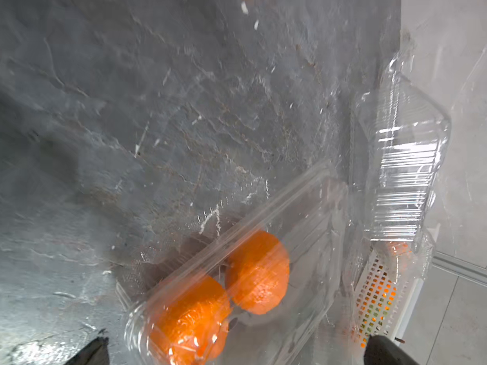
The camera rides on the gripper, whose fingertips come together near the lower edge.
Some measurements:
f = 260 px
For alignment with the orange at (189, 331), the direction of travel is left.
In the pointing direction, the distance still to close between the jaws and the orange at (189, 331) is 0.051 meters.
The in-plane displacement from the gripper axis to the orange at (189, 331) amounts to 0.031 meters left and 0.050 meters down.
